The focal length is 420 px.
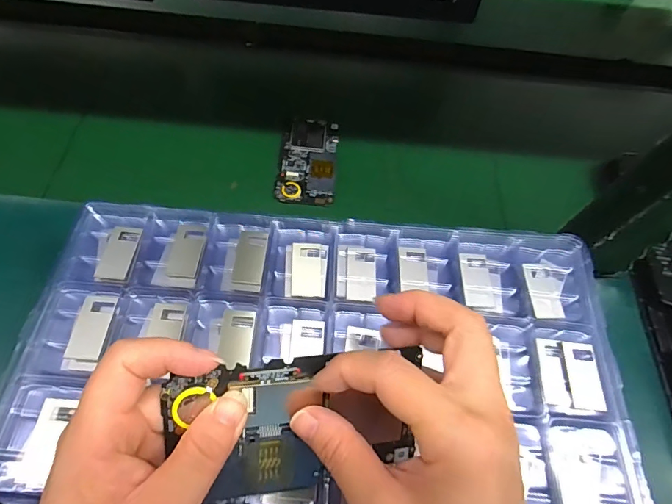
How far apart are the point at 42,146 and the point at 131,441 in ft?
1.415

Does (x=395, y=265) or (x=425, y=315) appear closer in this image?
(x=425, y=315)

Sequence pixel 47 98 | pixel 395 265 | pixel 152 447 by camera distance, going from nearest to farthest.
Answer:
pixel 152 447 → pixel 395 265 → pixel 47 98

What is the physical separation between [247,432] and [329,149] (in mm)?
368

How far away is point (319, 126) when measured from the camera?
0.510 meters

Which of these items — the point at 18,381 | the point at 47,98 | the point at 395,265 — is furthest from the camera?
the point at 47,98

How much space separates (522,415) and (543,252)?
12.6 centimetres

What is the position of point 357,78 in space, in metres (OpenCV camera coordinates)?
(0.033, -0.280, 0.672)

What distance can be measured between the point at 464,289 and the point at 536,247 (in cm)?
7.2

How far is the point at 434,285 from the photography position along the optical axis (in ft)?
1.056

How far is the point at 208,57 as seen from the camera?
640 mm

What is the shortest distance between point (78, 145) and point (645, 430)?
2.141ft

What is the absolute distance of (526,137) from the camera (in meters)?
0.604

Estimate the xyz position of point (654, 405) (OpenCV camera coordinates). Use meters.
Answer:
(0.292, 0.142, 0.403)

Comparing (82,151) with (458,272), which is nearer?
(458,272)

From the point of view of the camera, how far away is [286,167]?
0.477 m

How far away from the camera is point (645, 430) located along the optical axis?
404 millimetres

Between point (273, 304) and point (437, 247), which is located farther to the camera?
point (437, 247)

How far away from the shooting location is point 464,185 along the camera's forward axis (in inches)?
19.77

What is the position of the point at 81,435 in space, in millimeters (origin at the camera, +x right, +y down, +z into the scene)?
(-98, 70, 157)

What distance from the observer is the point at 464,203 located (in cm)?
48.8

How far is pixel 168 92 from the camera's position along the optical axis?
636 millimetres

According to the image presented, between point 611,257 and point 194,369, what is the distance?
364mm
